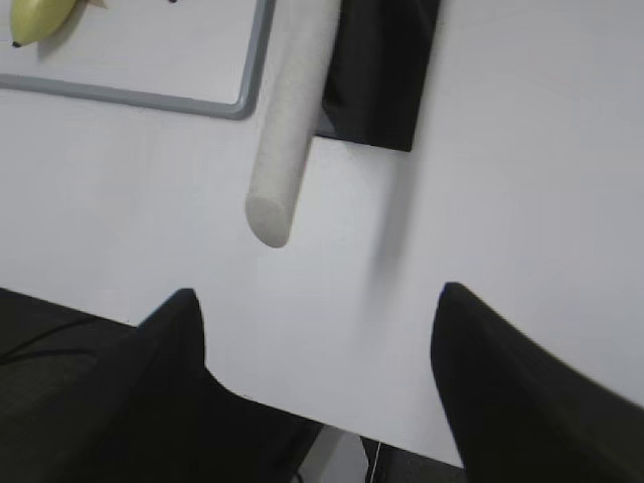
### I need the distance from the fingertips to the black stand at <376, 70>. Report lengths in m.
approx. 0.232 m

